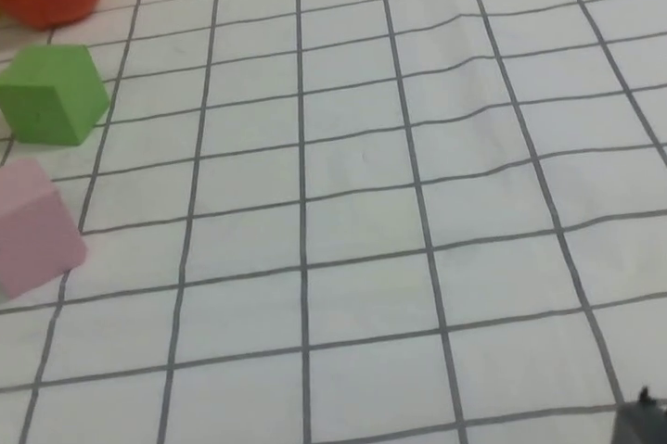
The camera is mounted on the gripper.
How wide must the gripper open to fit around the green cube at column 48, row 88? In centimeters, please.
Maybe 4.9 centimeters.
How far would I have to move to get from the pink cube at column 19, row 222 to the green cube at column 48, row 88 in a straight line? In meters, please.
Close to 0.094 meters.
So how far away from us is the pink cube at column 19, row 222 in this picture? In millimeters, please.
322 millimeters, roughly.
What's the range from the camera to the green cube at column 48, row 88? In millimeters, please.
Around 389 millimeters.
